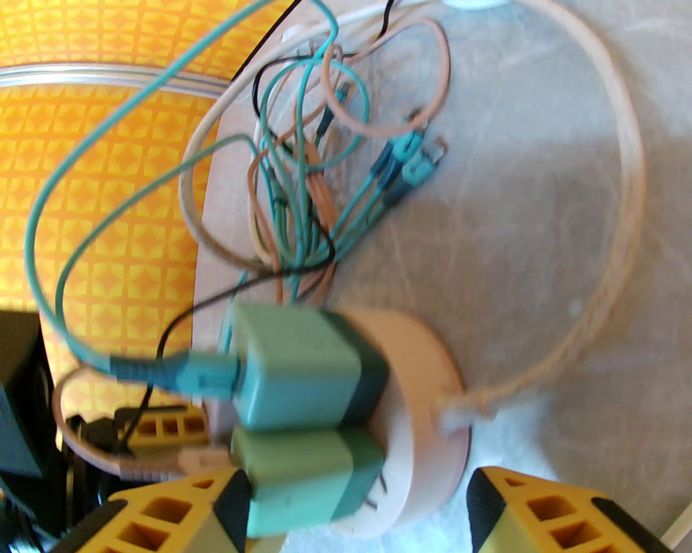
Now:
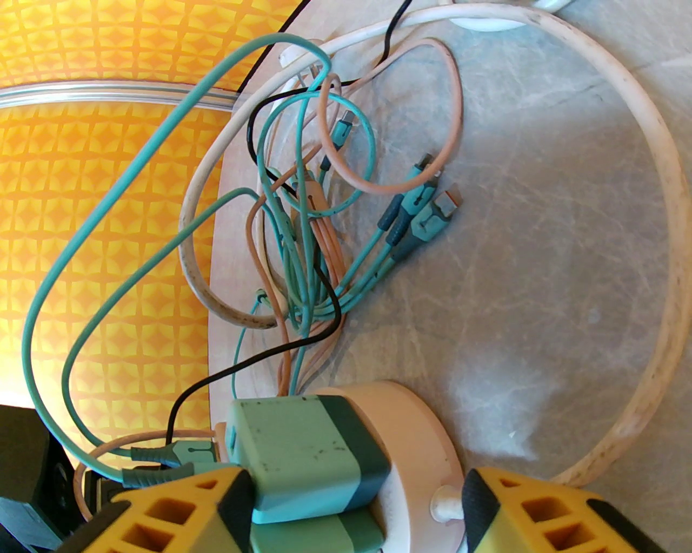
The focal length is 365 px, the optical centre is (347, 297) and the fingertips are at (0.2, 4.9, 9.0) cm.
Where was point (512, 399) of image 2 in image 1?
[500, 319]
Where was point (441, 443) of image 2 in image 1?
[438, 355]
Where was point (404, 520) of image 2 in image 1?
[405, 428]
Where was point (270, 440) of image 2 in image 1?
[269, 330]
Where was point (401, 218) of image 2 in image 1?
[392, 165]
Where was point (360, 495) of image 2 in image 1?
[359, 400]
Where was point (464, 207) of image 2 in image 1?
[450, 153]
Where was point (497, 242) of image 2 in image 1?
[481, 179]
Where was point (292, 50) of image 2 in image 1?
[294, 29]
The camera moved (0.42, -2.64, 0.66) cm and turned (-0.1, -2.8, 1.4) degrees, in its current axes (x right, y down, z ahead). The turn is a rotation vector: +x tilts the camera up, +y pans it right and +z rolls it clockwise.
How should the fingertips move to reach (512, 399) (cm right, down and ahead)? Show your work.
Same point in image 1: (500, 319)
Lens distortion: too large to triangulate
Depth: about 10.4 cm
Right of the camera: about 5.3 cm
Down from the camera: about 3.3 cm
Offset = (right, down, depth) - fingertips = (5.3, 3.3, 10.4) - (0.2, 4.9, 9.0) = (5.1, -1.6, 1.4) cm
Would closing now pinch that exact spot? no
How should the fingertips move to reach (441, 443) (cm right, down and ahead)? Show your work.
Same point in image 1: (438, 355)
Lens distortion: too large to triangulate
Depth: about 11.9 cm
Right of the camera: about 3.4 cm
Down from the camera: about 5.2 cm
Offset = (right, down, depth) - fingertips = (3.4, 5.2, 11.9) - (0.2, 4.9, 9.0) = (3.2, 0.3, 2.9) cm
Would closing now pinch that exact spot? no
